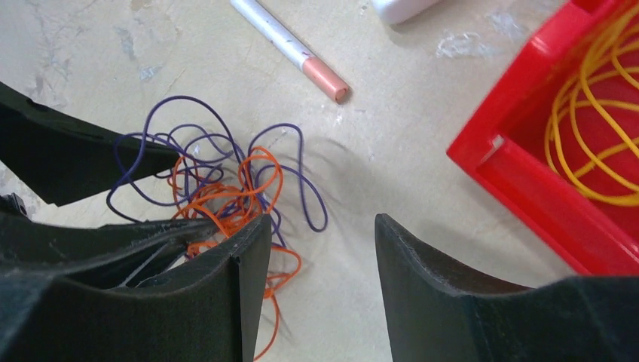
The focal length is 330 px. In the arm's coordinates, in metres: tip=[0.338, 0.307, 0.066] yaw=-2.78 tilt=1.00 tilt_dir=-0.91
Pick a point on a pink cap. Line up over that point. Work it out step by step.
Pink cap: pixel (316, 69)
Going straight down, the gripper lands at: (359, 214)
Offset right in the image ≈ -0.023 m
Offset up in the image ≈ 0.087 m
Image right, in the arm's axes = (cos(yaw), sin(yaw)) = (cos(-2.78), sin(-2.78)) = (-0.935, -0.354)
Image up, in the arm's axes = (-sin(yaw), cos(yaw)) = (0.354, -0.935)
Move = offset right × image right + offset up × image up = -0.023 × (-0.935, -0.354) + 0.087 × (0.354, -0.935) = (0.052, -0.073) m
Target = tip + move = (0.338, 0.307) + (0.052, -0.073) = (0.390, 0.234) m
Length of the move = √(0.052² + (-0.073)²) = 0.090 m
Already lined up (within 0.02 m)? 0.090 ≥ 0.02, so no
